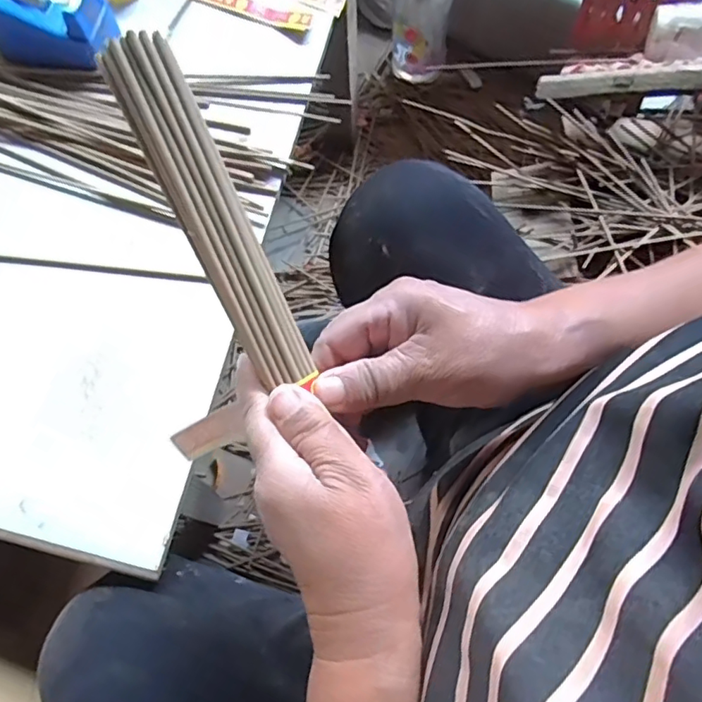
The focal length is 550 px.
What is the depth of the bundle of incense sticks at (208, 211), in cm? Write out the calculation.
Endpoints: (127, 33), (304, 385)
Real span ≈ 16.3 cm
Span in the image = sqrt((304 - 127)^2 + (385 - 33)^2) = 394 px
Depth = focal length * real span / span in the image = 550 * 16.3 / 394 = 22.8 cm
